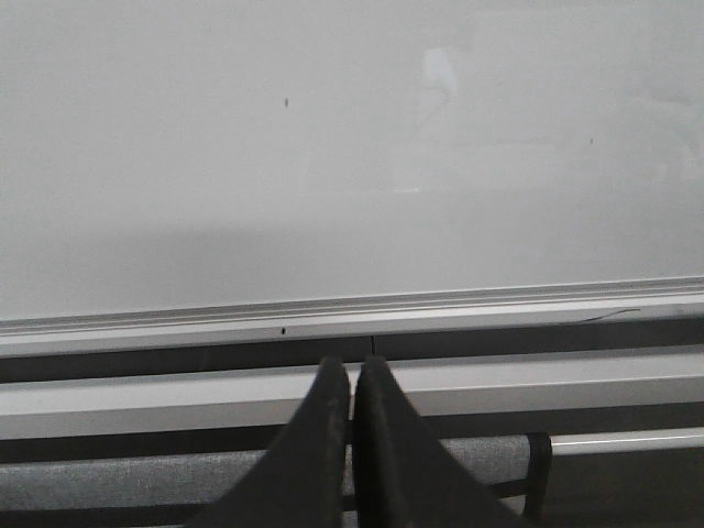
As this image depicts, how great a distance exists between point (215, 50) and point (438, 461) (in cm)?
15.5

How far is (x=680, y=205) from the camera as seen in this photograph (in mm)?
213

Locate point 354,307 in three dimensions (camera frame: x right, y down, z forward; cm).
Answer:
(0.1, 3.0, 24.5)

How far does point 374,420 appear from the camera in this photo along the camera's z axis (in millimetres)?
86

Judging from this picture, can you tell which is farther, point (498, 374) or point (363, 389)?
point (498, 374)

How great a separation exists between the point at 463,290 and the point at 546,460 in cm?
13.3

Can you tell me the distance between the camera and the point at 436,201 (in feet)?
0.704

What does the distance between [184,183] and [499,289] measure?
0.462 feet

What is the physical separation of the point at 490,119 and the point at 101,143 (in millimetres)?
142

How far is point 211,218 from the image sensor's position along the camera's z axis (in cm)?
22.1

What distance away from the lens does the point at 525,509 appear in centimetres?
32.3

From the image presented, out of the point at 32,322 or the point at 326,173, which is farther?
the point at 32,322

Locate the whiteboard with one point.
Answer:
[331, 165]

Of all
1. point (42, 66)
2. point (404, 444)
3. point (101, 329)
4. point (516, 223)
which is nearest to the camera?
point (404, 444)

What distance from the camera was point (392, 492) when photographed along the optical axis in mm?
67

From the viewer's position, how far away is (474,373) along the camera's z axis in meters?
0.268

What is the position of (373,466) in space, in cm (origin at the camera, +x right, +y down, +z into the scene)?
(0.3, 3.2, 7.9)

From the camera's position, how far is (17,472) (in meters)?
0.265
